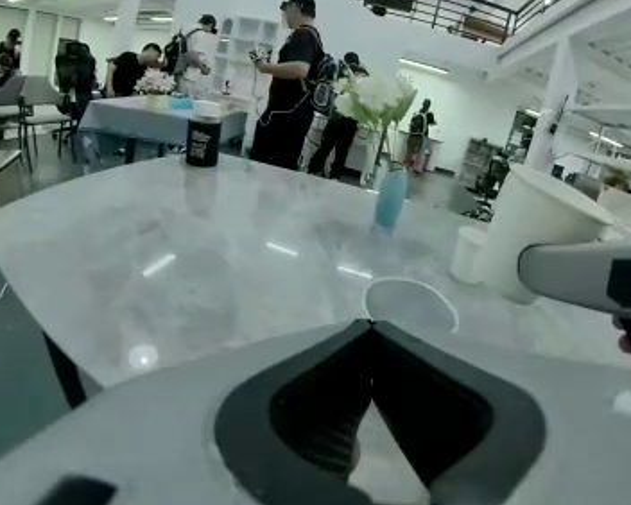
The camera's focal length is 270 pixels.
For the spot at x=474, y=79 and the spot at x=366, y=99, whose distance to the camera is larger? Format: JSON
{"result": "spot at x=474, y=79"}
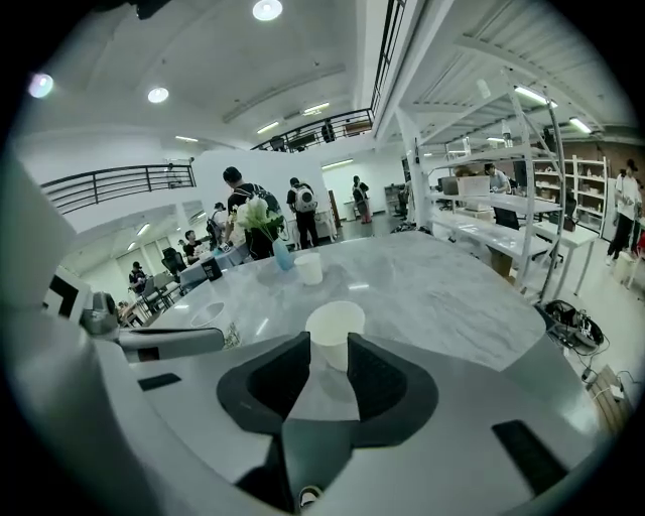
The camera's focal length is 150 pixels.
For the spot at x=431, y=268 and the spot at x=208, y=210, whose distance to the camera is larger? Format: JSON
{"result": "spot at x=208, y=210"}
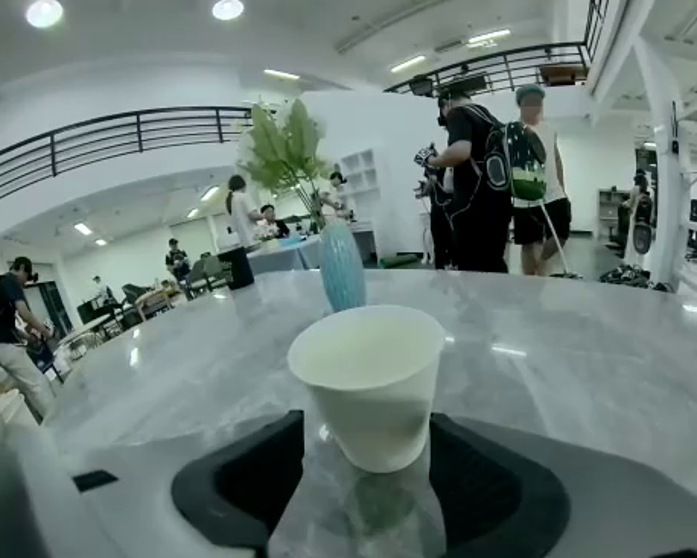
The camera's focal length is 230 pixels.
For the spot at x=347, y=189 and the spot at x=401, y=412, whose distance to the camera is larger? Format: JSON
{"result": "spot at x=347, y=189"}
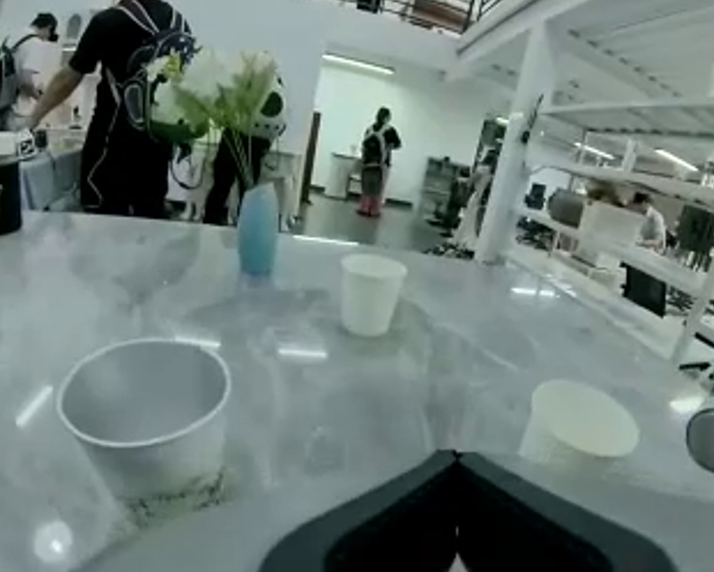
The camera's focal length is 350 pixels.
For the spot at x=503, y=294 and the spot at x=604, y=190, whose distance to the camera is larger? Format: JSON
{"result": "spot at x=604, y=190"}
